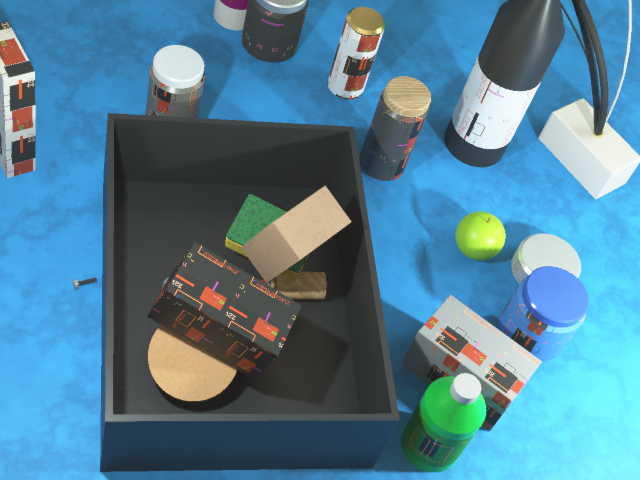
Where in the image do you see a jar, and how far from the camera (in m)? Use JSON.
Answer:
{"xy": [395, 128], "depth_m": 1.416}

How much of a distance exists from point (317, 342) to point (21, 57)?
473mm

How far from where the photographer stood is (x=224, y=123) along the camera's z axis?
1350mm

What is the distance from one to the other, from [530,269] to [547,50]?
0.900ft

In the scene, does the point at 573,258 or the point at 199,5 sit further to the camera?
the point at 199,5

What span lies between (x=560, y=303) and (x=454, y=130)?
0.325 metres

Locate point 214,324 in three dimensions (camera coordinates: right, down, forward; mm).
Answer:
(-111, 89, 1176)

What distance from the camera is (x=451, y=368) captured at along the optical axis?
1.285 metres

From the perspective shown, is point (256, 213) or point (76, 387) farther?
point (256, 213)

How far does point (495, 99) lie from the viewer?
1.450 meters

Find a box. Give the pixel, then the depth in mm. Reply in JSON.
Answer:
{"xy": [225, 311], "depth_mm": 1175}

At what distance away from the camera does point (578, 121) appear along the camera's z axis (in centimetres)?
156.1

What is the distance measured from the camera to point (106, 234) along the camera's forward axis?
1.231 metres

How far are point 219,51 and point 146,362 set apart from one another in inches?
20.25

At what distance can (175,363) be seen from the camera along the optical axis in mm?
1236

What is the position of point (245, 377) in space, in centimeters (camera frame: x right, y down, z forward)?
(-8.6, 15.8, 128.9)

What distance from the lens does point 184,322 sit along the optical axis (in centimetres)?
119.7

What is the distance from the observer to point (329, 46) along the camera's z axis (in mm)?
1636
